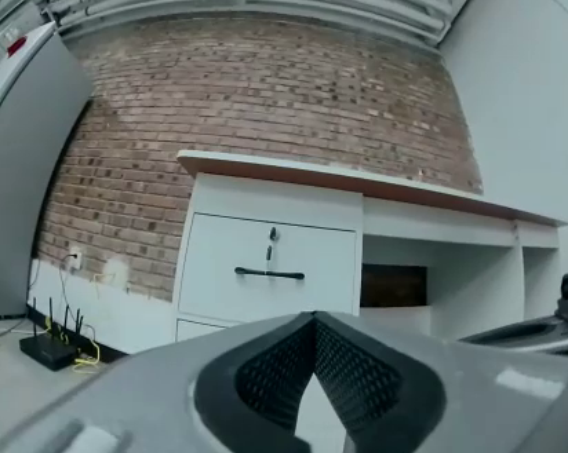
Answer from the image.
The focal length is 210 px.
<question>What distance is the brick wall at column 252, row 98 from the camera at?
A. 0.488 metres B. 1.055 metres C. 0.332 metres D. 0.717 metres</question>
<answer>B. 1.055 metres</answer>
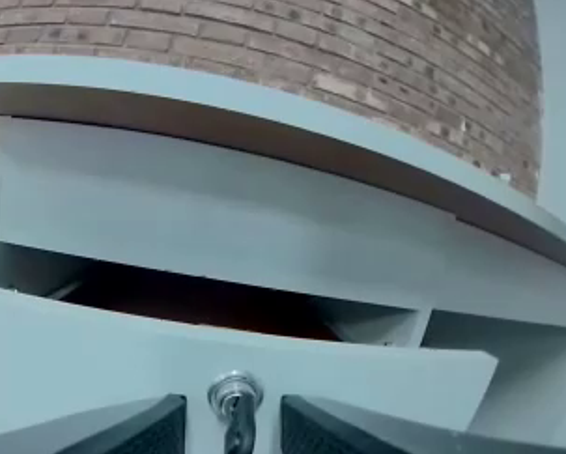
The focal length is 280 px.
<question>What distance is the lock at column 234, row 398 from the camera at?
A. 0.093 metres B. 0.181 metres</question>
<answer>A. 0.093 metres</answer>
